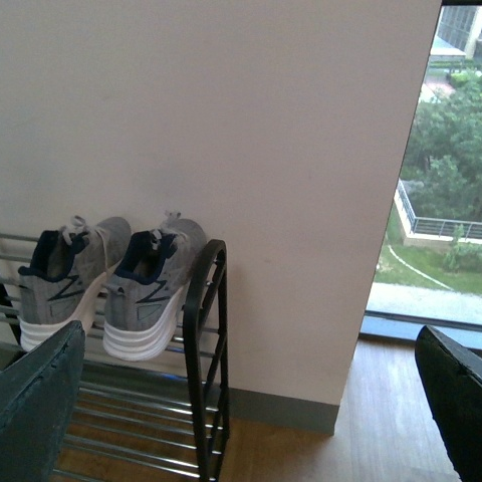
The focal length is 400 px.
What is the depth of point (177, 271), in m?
0.520
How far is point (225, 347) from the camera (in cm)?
75.2
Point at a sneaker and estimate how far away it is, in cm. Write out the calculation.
Position in the image: (73, 258)
Opposite edges: (30, 264), (97, 294)
Apparent size = √((97 − 30)² + (294 − 264)²) = 73 px
Actual size ≈ 9.9 cm
Distance from the camera = focal length × actual size ÷ apparent size = 400 × 9.9 ÷ 73 = 54.2 cm
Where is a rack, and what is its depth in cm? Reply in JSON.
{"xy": [125, 422], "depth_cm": 94.0}
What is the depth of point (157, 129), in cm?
58.7
